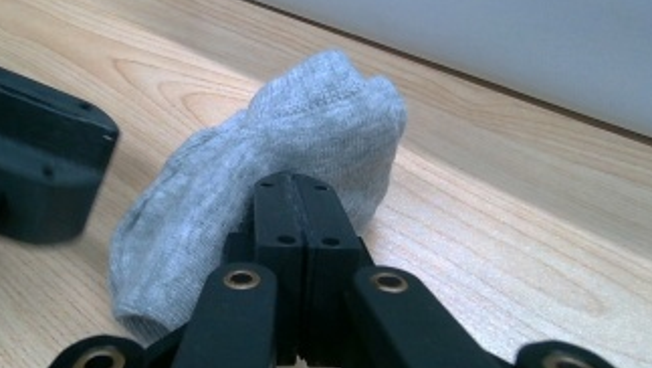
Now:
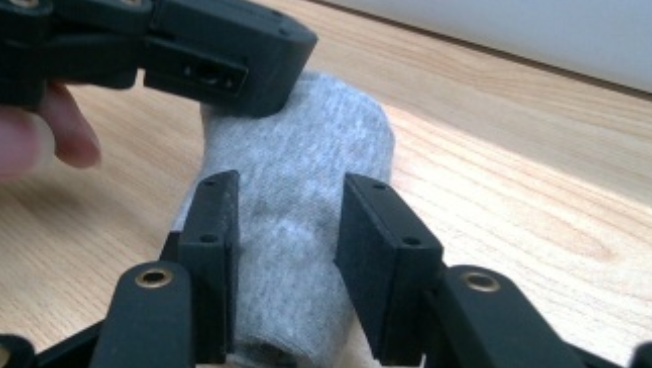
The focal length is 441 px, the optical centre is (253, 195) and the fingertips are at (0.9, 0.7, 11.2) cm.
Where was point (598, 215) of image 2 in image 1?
[592, 265]
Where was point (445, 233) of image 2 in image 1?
[433, 278]
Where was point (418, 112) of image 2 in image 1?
[412, 146]
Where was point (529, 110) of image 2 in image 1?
[525, 149]
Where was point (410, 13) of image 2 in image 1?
[407, 41]
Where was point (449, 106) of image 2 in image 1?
[443, 141]
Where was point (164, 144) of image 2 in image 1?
[150, 170]
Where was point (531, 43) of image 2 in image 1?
[529, 80]
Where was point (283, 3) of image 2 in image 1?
[281, 23]
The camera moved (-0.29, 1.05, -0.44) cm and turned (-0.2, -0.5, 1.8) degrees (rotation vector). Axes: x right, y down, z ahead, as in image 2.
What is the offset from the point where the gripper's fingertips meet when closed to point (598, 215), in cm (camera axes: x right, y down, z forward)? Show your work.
In image 1: (592, 265)
Lens distortion: small
With the camera's turn undone = (592, 265) rotated by (0.2, 0.5, -1.8) degrees = (600, 253)
Shift in y = 253 − 215 = 38 px
Pixels from centre = 253 − 195 = 58 px
Depth = (focal length × move down − pixels from centre × move ahead) ÷ shift = (441 × 1.05 − 58 × (-0.44)) ÷ 38 = (463.05 − (-25.52)) ÷ 38 = 488.57 ÷ 38 = 12.9 cm
Right of the camera = (x − centre x) × depth ÷ focal length = (598 − 253) × 12.9 ÷ 441 = 10.1 cm
Down from the camera = (y − centre y) × depth ÷ focal length = (215 − 195) × 12.9 ÷ 441 = 0.6 cm
Offset = (right, down, depth) − fingertips = (10.1, 0.6, 12.9) − (0.9, 0.7, 11.2) = (9.2, -0.1, 1.7) cm
If I closed now, would that point be between the fingertips? no
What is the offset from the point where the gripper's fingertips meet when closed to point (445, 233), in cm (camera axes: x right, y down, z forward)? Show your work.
In image 1: (433, 278)
Lens distortion: small
With the camera's turn undone = (433, 278) rotated by (0.2, 0.5, -1.8) degrees = (440, 271)
Shift in y = 271 − 233 = 38 px
Pixels from centre = 271 − 195 = 76 px
Depth = (focal length × move down − pixels from centre × move ahead) ÷ shift = (441 × 1.05 − 76 × (-0.44)) ÷ 38 = (463.05 − (-33.44)) ÷ 38 = 496.49 ÷ 38 = 13.1 cm
Right of the camera = (x − centre x) × depth ÷ focal length = (445 − 253) × 13.1 ÷ 441 = 5.7 cm
Down from the camera = (y − centre y) × depth ÷ focal length = (233 − 195) × 13.1 ÷ 441 = 1.1 cm
Offset = (right, down, depth) − fingertips = (5.7, 1.1, 13.1) − (0.9, 0.7, 11.2) = (4.8, 0.4, 1.9) cm
If I closed now, would that point be between the fingertips? no
